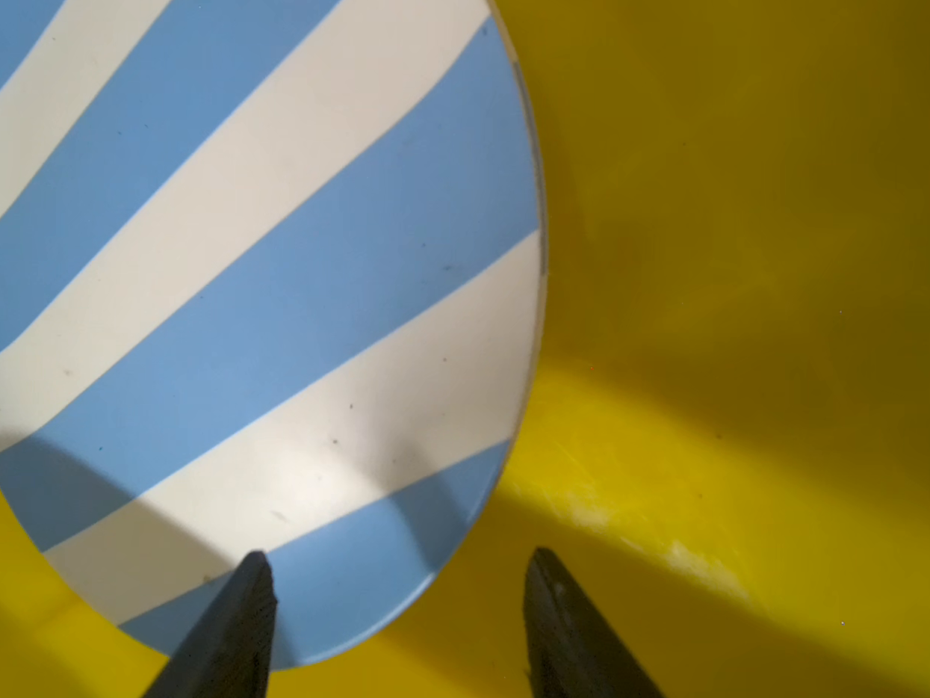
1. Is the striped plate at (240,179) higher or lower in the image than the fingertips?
higher
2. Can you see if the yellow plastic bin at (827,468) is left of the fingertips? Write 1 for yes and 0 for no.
0
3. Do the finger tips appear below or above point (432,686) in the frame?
above
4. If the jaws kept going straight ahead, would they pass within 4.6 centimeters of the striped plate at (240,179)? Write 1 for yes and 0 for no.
0
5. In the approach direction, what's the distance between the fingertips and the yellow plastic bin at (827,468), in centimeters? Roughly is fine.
2 centimeters
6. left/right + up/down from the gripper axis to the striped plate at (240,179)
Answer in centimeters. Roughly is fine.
4 centimeters left, 6 centimeters up
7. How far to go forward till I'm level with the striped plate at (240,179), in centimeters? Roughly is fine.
6 centimeters
